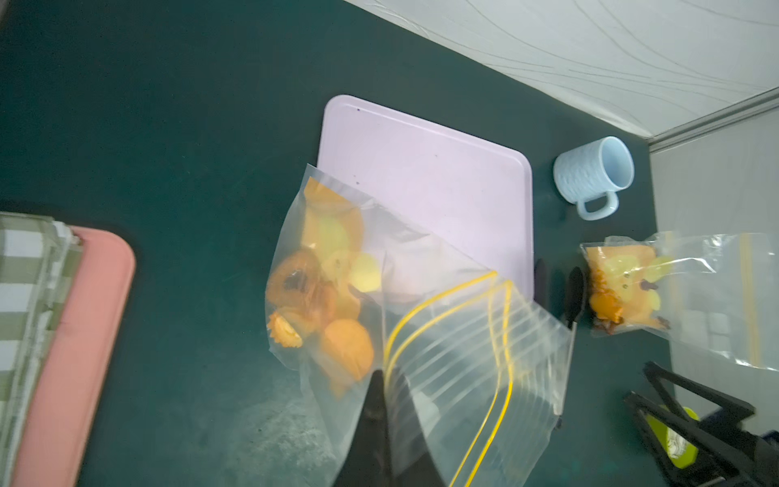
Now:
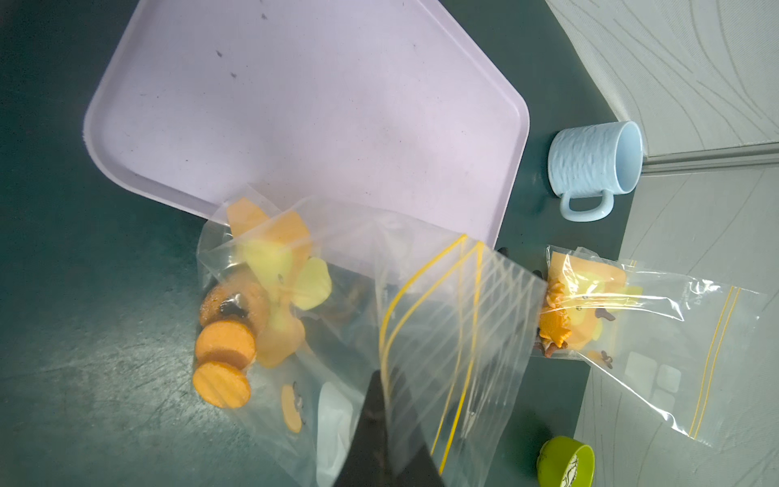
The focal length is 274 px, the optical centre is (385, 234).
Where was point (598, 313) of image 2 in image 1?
[643, 286]
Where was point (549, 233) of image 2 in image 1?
[579, 232]
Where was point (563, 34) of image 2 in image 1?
[535, 91]
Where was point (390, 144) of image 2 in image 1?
[439, 219]
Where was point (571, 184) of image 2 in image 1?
[579, 193]
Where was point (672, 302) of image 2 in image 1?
[698, 259]
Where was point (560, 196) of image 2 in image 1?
[575, 203]
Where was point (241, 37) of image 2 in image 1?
[350, 198]
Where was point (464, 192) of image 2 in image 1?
[497, 230]
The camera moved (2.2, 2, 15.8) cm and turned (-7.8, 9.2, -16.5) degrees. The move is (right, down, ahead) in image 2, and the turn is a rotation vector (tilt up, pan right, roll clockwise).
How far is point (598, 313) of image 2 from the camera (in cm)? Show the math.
In image 1: (643, 286)
Lens distortion: small
Corrected for the turn = (643, 286) rotated by (7.8, -9.2, 16.5) degrees = (549, 300)
Parallax in x = 549 - 598 = -49 px
Pixels from centre = 549 - 385 = 164 px
Depth = (focal length * move right - pixels from centre * move ahead) / parallax = (274 * 2.2 - 164 * 15.8) / (-49) = (602.8 - 2591.2) / (-49) = -1988.4 / (-49) = 40.6 cm
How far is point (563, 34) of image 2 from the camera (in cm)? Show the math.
In image 1: (535, 91)
Lens distortion: small, but non-square pixels can throw off triangulation
Depth: about 41.6 cm
